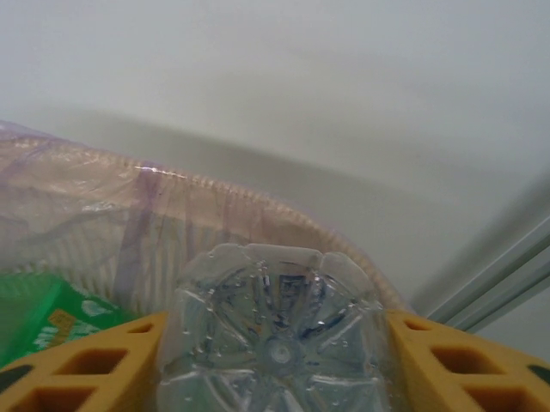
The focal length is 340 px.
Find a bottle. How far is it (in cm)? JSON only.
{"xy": [276, 330], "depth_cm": 7.8}
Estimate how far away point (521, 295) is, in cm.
32.8
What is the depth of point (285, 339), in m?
0.077
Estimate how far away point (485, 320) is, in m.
0.363
